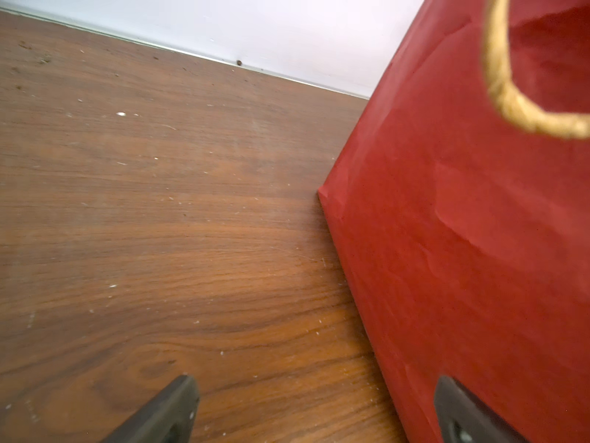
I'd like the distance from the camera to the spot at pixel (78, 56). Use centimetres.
~29 cm
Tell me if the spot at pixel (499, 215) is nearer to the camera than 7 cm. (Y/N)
N
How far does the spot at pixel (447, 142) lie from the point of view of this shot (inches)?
~5 in
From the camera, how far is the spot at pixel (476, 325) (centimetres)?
~12 cm
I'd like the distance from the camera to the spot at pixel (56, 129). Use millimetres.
~230 mm
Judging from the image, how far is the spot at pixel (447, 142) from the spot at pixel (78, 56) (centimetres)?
~37 cm
